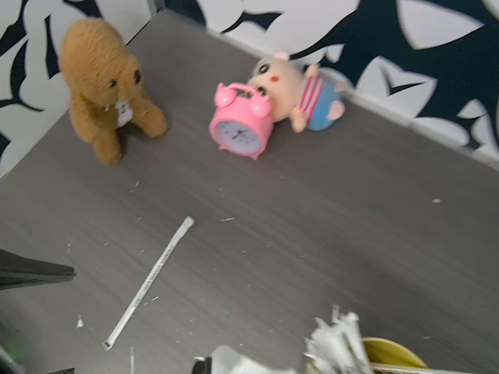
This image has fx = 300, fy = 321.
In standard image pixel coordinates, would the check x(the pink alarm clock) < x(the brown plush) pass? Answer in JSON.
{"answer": "no"}

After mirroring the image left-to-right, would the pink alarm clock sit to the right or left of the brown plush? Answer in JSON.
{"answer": "left"}

